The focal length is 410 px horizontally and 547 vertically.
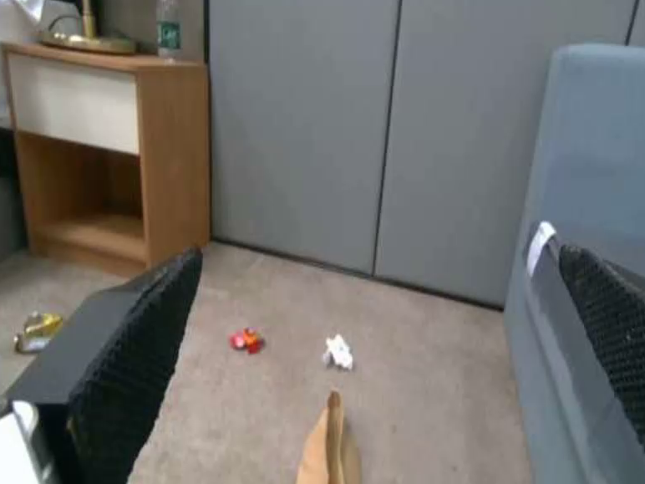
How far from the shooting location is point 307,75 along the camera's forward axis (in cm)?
116.4

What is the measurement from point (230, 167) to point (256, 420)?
2.383ft

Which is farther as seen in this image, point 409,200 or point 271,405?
point 409,200

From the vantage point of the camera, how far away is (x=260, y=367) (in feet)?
2.86

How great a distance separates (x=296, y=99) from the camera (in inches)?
46.93

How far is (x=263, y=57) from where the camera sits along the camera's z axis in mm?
1188

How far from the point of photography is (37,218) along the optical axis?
3.829 ft

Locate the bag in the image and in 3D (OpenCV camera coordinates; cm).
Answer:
(330, 466), at (1.3, 26.8, 63.8)

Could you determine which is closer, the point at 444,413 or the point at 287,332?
the point at 444,413

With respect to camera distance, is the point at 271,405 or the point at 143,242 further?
the point at 143,242

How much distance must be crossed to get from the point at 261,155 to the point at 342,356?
579 mm

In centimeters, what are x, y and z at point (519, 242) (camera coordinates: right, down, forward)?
(49.6, 0.1, 99.4)

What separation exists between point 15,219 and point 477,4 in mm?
1308

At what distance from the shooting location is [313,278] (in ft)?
4.02

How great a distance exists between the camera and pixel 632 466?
0.37m

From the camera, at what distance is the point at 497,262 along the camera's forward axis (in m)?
1.14

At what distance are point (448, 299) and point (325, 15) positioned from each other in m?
0.70

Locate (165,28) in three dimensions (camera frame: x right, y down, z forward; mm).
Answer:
(-421, -431, 1124)
